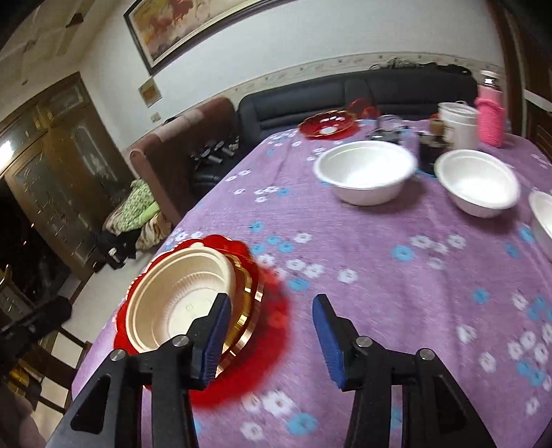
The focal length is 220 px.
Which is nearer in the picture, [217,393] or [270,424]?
[270,424]

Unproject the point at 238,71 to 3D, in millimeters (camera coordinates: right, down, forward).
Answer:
(-297, -1283, 1498)

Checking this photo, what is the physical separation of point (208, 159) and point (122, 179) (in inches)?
89.73

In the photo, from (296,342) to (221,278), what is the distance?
11.5 centimetres

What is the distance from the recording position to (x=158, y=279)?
0.251 metres

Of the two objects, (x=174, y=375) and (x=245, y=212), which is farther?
(x=245, y=212)

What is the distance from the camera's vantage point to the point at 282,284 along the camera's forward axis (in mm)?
242

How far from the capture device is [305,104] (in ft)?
4.289

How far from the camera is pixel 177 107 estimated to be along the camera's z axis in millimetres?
1911

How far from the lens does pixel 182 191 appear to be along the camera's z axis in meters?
1.341

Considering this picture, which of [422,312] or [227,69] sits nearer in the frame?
[422,312]

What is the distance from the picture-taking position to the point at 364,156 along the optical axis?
34.3 centimetres

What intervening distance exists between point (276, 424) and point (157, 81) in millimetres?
2627

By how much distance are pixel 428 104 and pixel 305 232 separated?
1351 millimetres

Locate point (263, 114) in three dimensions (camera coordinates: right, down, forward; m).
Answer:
(-0.083, -0.794, 1.461)

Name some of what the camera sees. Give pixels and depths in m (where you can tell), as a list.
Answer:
- purple flowered cloth [400, 298]: 0.181 m
- white tub [458, 123]
- gold plate [247, 309]: 0.188 m
- pink bottle [491, 116]

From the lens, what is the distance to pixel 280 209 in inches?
13.78

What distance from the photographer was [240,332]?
173mm
